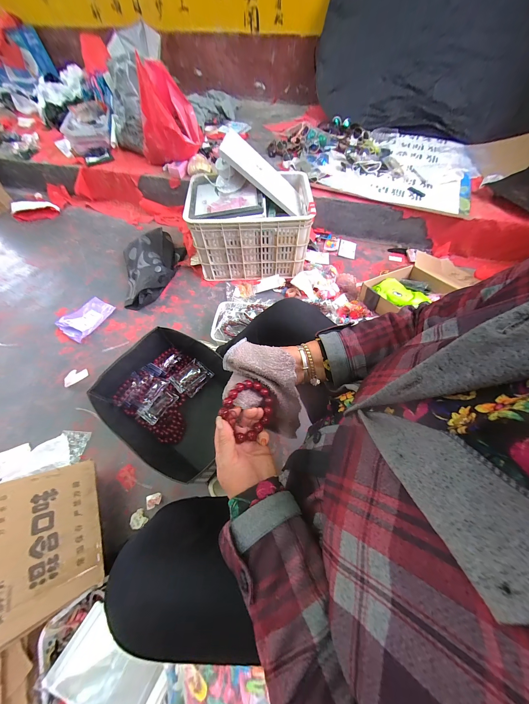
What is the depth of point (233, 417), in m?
0.330
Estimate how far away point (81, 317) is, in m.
0.961
